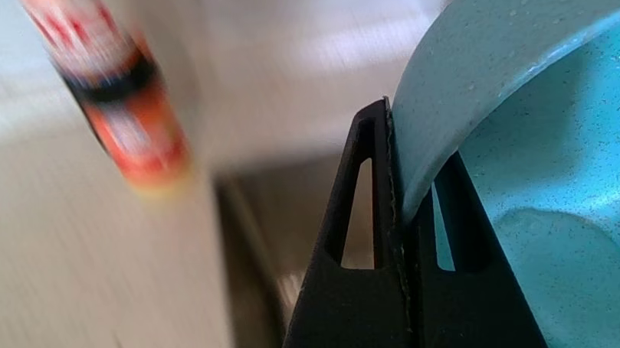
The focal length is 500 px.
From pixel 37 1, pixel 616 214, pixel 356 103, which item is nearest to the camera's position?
pixel 616 214

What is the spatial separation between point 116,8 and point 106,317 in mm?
205

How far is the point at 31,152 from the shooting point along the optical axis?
0.479m

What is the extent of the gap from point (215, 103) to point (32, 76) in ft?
0.598

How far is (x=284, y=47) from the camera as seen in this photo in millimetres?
483

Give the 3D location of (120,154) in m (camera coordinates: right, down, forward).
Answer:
(-0.140, -0.015, 0.381)

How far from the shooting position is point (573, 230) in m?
0.171

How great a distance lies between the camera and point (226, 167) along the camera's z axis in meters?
0.418

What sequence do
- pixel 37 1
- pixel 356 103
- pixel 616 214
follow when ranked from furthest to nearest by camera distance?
pixel 356 103, pixel 37 1, pixel 616 214

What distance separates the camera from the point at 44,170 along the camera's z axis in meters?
0.460

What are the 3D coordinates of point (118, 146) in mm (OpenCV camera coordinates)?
(-140, -21, 374)

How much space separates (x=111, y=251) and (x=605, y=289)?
1.100ft

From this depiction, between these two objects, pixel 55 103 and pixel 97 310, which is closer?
pixel 97 310

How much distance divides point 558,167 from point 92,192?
37.9cm

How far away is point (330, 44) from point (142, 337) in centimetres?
30.4

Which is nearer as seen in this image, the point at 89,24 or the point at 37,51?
the point at 89,24

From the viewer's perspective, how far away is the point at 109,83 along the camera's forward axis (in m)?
0.337

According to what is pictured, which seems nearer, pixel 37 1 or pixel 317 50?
pixel 37 1

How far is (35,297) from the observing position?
1.215 ft

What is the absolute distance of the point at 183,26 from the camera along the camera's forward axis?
0.478 m

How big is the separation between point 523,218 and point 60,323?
314mm

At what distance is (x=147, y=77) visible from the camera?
0.353 metres

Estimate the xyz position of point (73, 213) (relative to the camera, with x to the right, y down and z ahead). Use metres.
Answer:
(-0.192, 0.031, 0.422)
